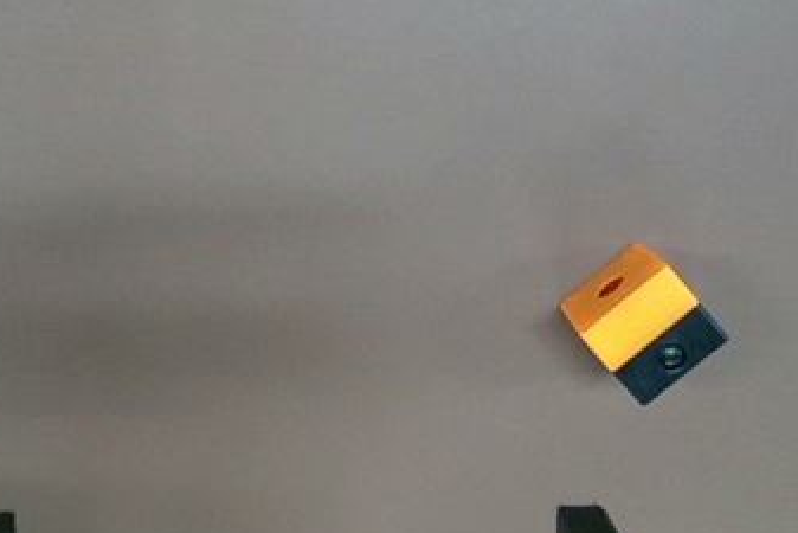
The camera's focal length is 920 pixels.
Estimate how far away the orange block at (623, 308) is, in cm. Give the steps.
Physical size ≈ 7.0 cm
Edge pixels: (586, 339), (672, 269)
Size in pixels = √((672 − 586)² + (339 − 269)²) = 111 px
Distance = focal length × physical size / size in pixels = 920 × 7.0 / 111 = 58.0 cm
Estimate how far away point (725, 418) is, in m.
0.669
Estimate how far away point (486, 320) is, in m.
0.665
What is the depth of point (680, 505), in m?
0.681
